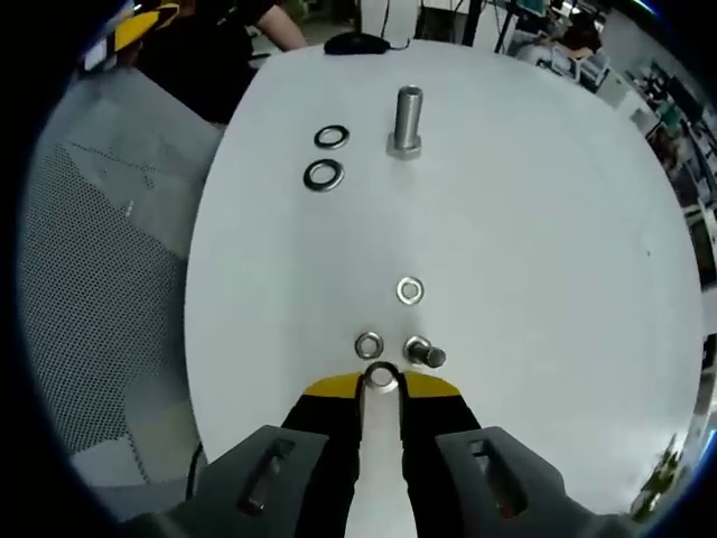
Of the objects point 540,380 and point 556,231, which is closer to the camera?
point 540,380

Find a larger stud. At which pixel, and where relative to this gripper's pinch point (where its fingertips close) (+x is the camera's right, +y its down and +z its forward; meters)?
(408, 119), offset (0.018, -0.174, 0.030)

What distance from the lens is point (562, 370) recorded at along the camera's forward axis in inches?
5.62

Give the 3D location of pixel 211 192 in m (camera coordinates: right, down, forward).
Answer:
(-0.170, -0.083, 0.200)

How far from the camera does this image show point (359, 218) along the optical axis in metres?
0.183

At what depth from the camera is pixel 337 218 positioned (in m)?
0.183

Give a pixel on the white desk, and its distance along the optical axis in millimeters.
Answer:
(538,224), 180 millimeters

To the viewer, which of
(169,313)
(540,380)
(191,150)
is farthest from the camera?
(191,150)

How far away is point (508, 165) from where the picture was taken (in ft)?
0.651

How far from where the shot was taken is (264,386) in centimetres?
15.0

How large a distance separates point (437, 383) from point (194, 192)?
0.299 m

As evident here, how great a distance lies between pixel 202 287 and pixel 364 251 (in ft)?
0.488

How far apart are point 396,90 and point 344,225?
0.682 ft

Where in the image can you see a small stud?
[424,354]

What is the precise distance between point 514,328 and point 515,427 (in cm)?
8.6

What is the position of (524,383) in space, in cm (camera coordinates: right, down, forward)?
(12.3, 9.1, 14.3)

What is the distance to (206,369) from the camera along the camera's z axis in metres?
0.152

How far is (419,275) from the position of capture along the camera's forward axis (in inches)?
6.66

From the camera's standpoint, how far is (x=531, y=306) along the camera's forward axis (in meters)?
0.160

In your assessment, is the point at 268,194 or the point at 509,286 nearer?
the point at 509,286

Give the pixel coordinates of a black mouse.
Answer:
[354, 44]
